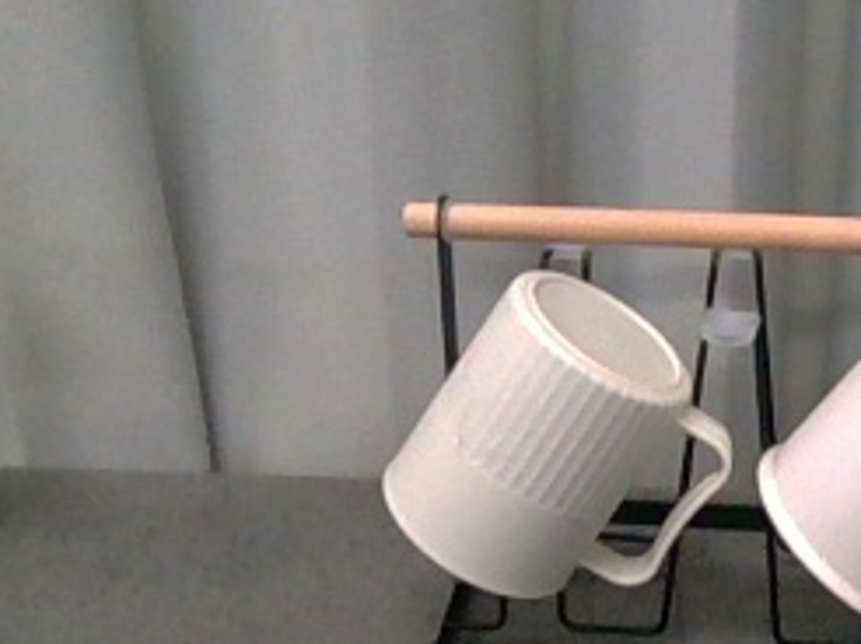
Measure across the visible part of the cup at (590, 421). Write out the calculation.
Actual size ≈ 11.4 cm
Opposite edges: (476, 587), (654, 330)
Apparent size = √((654 − 476)² + (587 − 330)²) = 313 px
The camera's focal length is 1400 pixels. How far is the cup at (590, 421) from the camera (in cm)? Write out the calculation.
Depth = focal length × actual size / apparent size = 1400 × 11.4 / 313 = 51.0 cm
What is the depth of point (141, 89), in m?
0.616
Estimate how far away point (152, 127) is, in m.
0.632
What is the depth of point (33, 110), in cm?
60.2
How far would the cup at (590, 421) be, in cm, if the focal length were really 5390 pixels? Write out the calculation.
Depth = focal length × actual size / apparent size = 5390 × 11.4 / 313 = 196.3 cm
